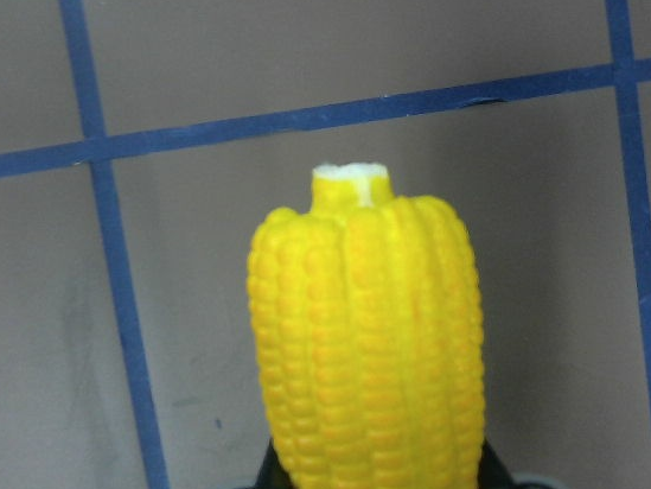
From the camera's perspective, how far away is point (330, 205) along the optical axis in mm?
131

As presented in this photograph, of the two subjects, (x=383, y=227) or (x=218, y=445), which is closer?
(x=383, y=227)

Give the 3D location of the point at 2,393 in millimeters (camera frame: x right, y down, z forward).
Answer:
(-146, 68, 250)

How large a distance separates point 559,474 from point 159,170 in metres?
0.23

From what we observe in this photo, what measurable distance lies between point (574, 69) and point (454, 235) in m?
0.15

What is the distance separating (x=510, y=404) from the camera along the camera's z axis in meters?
0.25

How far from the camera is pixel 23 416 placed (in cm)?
25.1

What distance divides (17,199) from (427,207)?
195 mm

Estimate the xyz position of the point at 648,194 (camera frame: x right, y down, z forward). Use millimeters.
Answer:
(145, -23, 246)

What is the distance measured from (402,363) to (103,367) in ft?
0.58

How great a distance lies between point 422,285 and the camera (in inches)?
4.83

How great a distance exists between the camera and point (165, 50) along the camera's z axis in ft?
0.78

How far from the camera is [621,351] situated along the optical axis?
0.25 m

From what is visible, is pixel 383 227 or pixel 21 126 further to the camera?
pixel 21 126

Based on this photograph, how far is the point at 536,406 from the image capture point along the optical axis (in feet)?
0.83

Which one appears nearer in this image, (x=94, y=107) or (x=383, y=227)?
(x=383, y=227)

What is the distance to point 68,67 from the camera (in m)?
0.24

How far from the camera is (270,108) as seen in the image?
0.790 ft

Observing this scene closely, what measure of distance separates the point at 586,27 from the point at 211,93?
0.543 feet

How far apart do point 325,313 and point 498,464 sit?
0.05 meters

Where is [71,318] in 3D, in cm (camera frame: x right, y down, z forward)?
(-11.4, 3.3, 24.7)
